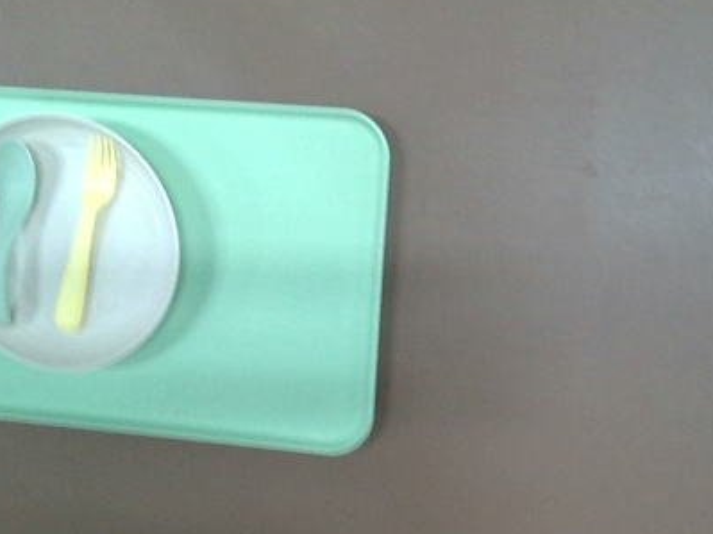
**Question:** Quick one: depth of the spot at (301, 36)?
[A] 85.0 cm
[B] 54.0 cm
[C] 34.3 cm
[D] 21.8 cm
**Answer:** [B] 54.0 cm

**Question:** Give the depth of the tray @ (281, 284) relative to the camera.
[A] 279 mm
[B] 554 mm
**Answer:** [B] 554 mm

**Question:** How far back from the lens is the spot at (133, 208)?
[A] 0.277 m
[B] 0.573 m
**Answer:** [B] 0.573 m

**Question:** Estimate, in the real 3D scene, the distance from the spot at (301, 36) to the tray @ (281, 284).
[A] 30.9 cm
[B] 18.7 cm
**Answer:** [B] 18.7 cm

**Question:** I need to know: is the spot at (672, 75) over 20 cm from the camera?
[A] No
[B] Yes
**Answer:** [B] Yes

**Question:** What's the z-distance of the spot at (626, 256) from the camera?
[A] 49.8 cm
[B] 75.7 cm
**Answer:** [A] 49.8 cm

